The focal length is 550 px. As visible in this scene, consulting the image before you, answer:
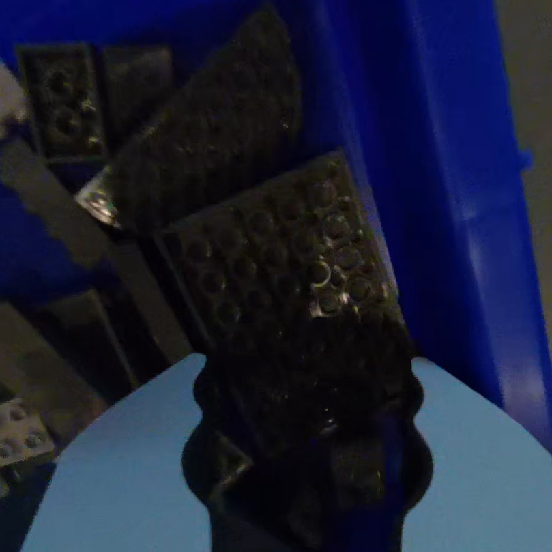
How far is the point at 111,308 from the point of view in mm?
154

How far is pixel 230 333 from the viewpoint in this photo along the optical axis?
0.140 meters

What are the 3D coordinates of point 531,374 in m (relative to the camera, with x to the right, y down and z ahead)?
(0.056, 0.022, 0.114)

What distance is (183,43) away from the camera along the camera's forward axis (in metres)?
0.152

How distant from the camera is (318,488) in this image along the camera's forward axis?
16.2 cm

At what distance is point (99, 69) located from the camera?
0.146m

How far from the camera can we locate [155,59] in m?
0.147

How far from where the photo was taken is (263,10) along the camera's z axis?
0.475 feet

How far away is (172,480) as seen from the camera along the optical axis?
8.4 centimetres

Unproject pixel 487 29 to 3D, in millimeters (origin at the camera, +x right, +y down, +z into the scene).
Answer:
(38, -41, 107)

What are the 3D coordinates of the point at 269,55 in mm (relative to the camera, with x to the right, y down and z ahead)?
(0, -49, 146)

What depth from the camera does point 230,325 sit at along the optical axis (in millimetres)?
140
